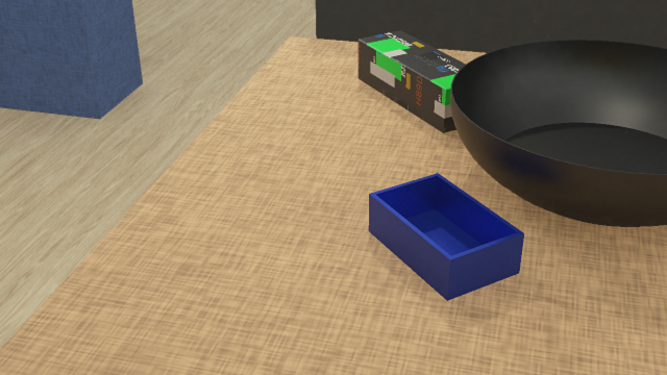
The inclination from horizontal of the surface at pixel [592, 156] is 0 deg.
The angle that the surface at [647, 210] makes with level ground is 60 deg.
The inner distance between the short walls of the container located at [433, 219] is 8.2 cm.
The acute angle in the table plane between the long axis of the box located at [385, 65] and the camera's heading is 29 deg.
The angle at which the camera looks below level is 30 deg.
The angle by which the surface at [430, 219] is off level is 0 deg.
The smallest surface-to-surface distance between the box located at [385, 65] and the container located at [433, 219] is 12.2 cm.
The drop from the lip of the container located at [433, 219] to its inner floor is 2.7 cm.
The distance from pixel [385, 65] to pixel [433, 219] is 22.0 cm.
